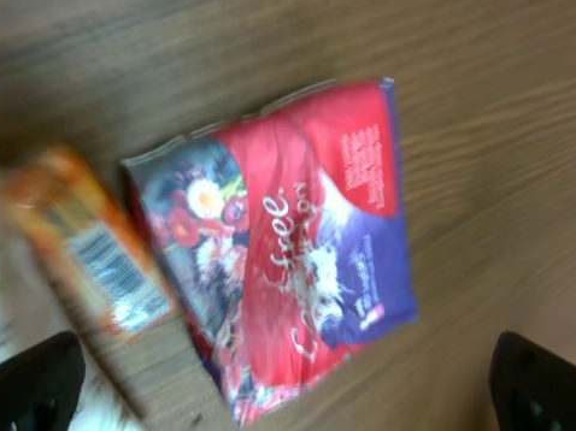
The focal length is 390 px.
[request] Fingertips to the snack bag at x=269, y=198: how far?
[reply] It's 67 mm.
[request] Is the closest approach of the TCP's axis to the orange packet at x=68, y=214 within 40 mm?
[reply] no
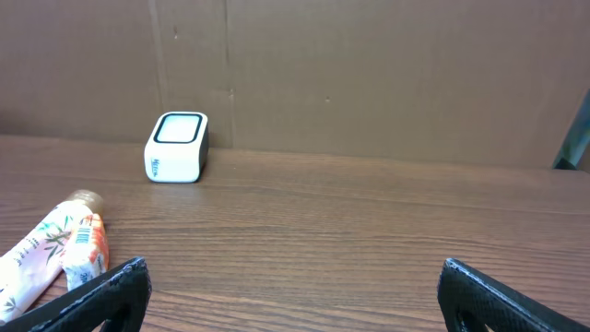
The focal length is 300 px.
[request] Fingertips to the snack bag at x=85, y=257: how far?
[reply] It's 274 mm.
